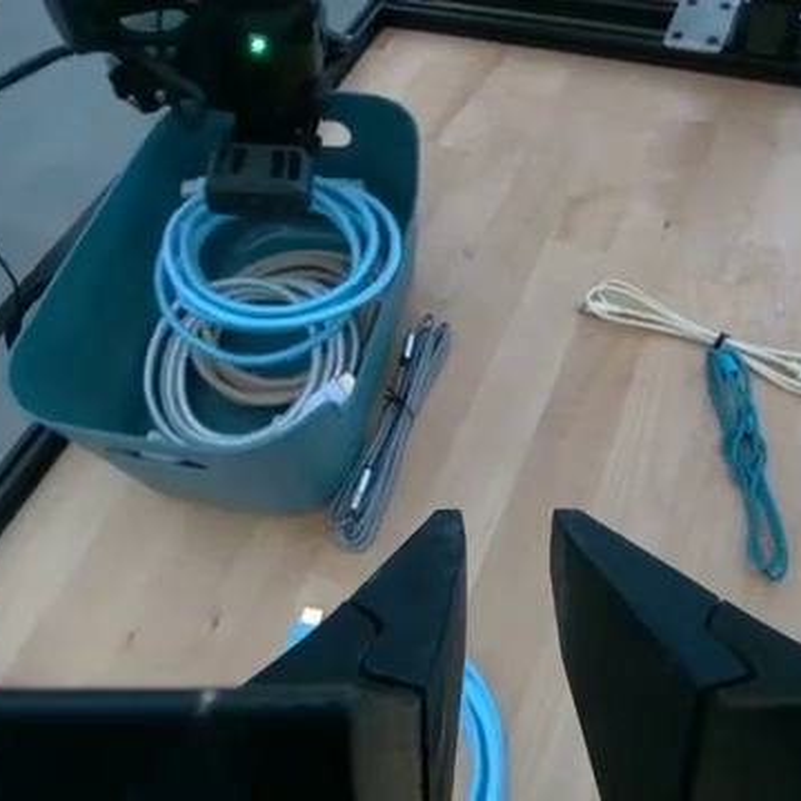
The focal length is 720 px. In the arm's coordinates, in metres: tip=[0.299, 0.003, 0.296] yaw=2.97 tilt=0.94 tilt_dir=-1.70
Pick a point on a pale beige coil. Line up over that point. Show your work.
Pale beige coil: at (241, 381)
Going straight down, the gripper lands at: (494, 775)
Error right in the picture ≈ -0.154 m
Error up in the picture ≈ 0.231 m
Picture right, in the arm's axes = (cos(yaw), sin(yaw)) = (cos(2.97), sin(2.97)) = (-0.985, 0.171)
Picture up, in the arm's axes = (-sin(yaw), cos(yaw)) = (-0.171, -0.985)
Move = error right · picture right + error up · picture up = -0.154 · (-0.985, 0.171) + 0.231 · (-0.171, -0.985) = (0.112, -0.254) m
Goal = tip + move = (0.299, 0.003) + (0.112, -0.254) = (0.411, -0.251) m
Distance to move = √(0.112² + (-0.254)²) = 0.278 m
Lined up before the move (within 0.02 m)? 0.278 ≥ 0.02, so no
